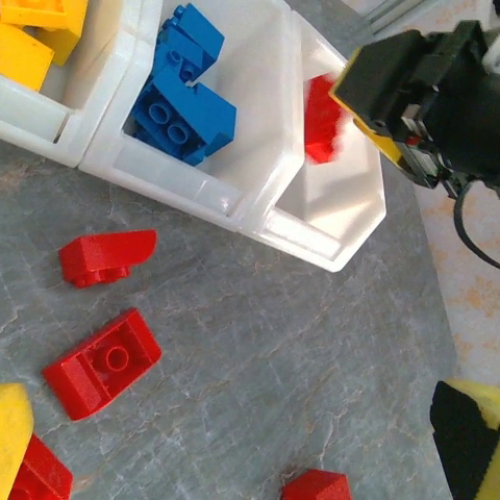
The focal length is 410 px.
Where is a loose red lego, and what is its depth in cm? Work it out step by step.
Location: (103, 359)
Opposite edges: (59, 399), (150, 333)
Span in pixels = √((150 - 59)² + (399 - 333)²) = 112 px
Real span ≈ 5.8 cm
Distance = focal length × real span / span in pixels = 410 × 5.8 / 112 = 21.2 cm
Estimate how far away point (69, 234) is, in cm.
24.2
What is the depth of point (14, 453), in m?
0.089
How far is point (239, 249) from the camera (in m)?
0.333
